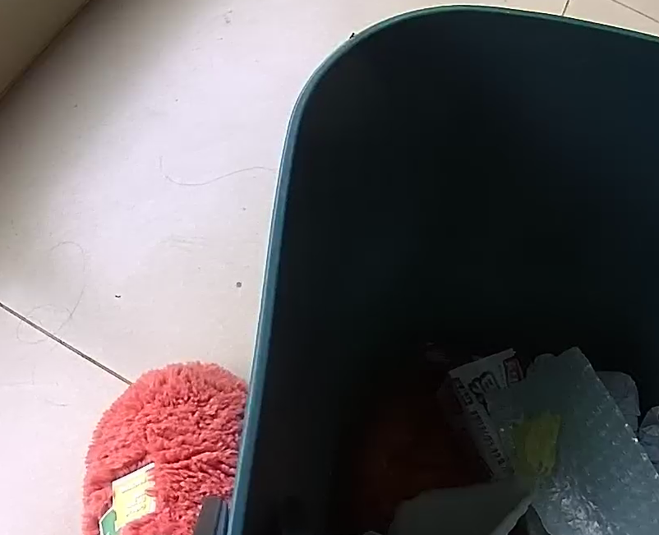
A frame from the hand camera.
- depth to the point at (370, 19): 56 cm
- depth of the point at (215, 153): 50 cm
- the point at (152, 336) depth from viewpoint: 43 cm
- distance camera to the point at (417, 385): 36 cm
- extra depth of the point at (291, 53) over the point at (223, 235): 8 cm
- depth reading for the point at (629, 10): 58 cm
